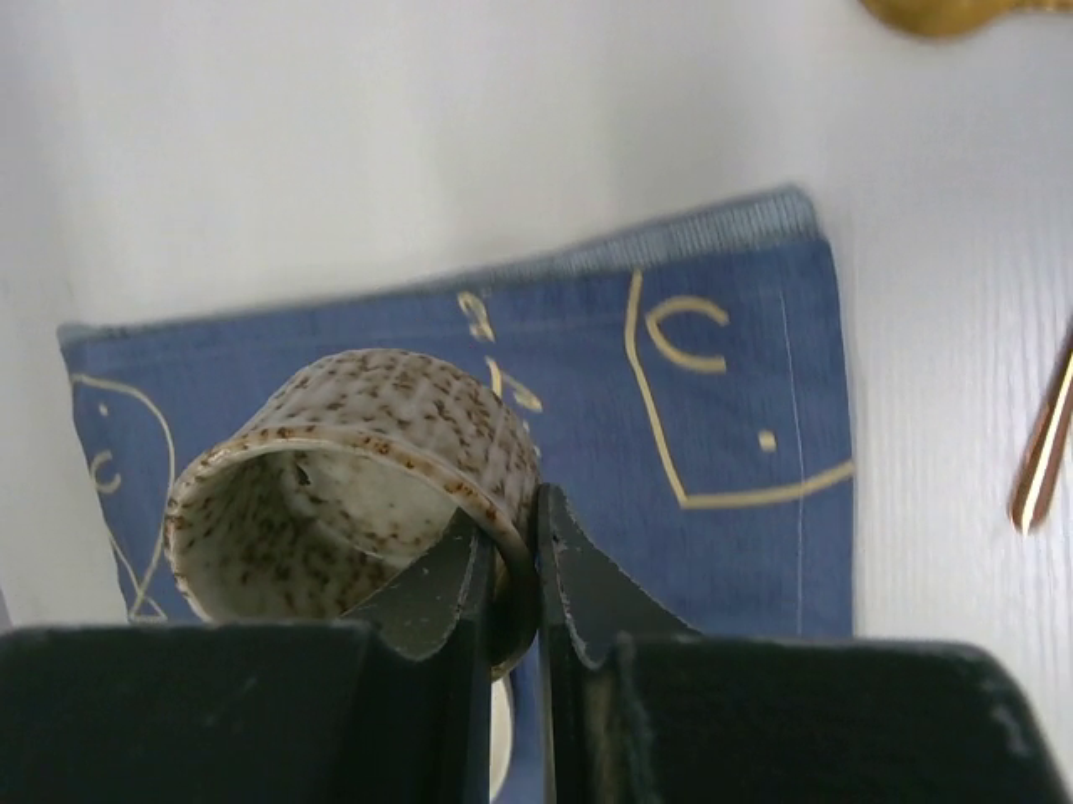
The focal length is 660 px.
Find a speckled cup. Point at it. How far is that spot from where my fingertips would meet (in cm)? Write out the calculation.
Where the fingertips would meet: at (519, 496), depth ≈ 14.9 cm
Speckled cup: at (337, 486), depth ≈ 15.3 cm
Ahead = object depth - fingertip depth = 15.3 - 14.9 = 0.4 cm
Right of the fingertips ≈ -4.2 cm
Down from the fingertips ≈ -0.2 cm
Total distance = √(ahead² + right² + down²) = √(0.4² + (-4.2)² + (-0.2)²) = 4.2 cm
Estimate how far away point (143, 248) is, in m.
0.431
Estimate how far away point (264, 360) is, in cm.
39.6
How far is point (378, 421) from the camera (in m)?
0.110
